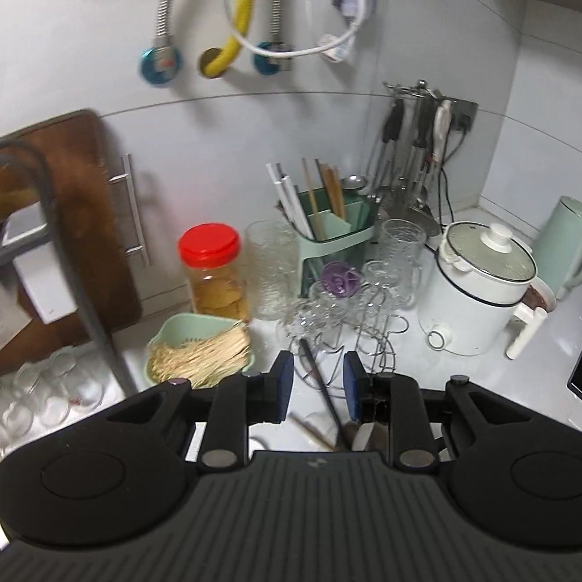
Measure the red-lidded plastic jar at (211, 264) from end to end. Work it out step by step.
True span ≈ 14.1 cm
Edges: (206, 223), (218, 315)
Span in pixels = √((218 - 206)² + (315 - 223)²) = 93 px
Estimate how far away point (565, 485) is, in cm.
4.1
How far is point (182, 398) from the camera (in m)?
0.083
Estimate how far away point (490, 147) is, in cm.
94.2
